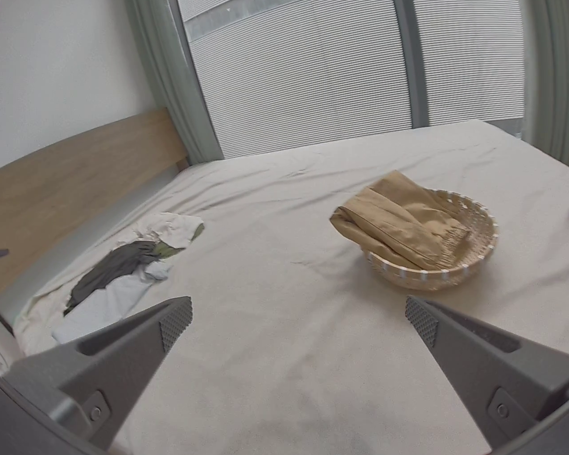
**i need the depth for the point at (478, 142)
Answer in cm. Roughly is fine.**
~75 cm

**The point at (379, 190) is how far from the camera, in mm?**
~501 mm

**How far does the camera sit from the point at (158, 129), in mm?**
~1331 mm

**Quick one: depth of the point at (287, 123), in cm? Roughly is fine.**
~139 cm

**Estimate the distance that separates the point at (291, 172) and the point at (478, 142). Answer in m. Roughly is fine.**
~0.86 m

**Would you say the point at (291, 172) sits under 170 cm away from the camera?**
yes

